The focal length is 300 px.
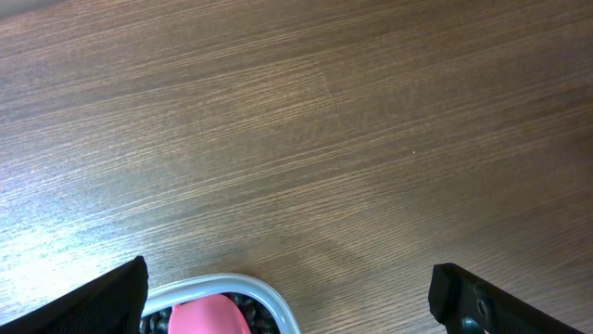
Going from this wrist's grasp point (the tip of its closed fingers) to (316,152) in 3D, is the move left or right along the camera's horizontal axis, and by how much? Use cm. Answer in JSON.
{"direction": "right", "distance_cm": 2.1}

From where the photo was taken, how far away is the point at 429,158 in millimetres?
273

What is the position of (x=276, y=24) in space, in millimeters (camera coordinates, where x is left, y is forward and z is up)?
(16, 293, 139)

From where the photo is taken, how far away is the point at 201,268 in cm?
25.8

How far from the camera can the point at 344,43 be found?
0.290m

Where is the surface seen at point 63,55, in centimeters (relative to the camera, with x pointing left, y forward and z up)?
(22.2, 28.7, 10.7)

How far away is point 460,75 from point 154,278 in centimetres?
33.6

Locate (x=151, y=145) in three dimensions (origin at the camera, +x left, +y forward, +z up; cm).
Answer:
(13.0, 27.4, 1.9)

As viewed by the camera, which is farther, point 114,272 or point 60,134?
point 60,134

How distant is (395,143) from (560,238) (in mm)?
166

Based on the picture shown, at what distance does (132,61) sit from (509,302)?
327mm

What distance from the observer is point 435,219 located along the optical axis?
0.868 ft

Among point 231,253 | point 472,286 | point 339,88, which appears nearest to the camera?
point 472,286

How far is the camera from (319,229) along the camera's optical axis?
0.862 feet

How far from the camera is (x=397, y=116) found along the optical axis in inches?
10.97

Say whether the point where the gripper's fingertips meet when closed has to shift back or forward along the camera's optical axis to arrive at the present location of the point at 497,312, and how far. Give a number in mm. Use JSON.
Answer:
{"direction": "back", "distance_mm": 27}

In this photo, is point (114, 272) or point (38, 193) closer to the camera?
point (114, 272)

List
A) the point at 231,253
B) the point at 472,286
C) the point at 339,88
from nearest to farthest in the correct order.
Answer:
the point at 472,286
the point at 231,253
the point at 339,88

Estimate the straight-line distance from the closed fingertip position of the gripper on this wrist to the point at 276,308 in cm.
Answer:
10.8

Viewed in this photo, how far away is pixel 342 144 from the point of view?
0.274 metres

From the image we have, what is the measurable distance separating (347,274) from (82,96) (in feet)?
0.965

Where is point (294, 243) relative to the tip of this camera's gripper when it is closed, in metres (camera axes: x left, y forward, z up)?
(-0.001, 0.166, -0.032)

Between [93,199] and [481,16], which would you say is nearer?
[93,199]

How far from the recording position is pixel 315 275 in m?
0.257

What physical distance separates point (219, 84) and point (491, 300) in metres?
0.266

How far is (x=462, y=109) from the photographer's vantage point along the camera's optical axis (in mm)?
280

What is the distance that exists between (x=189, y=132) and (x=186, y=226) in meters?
0.085
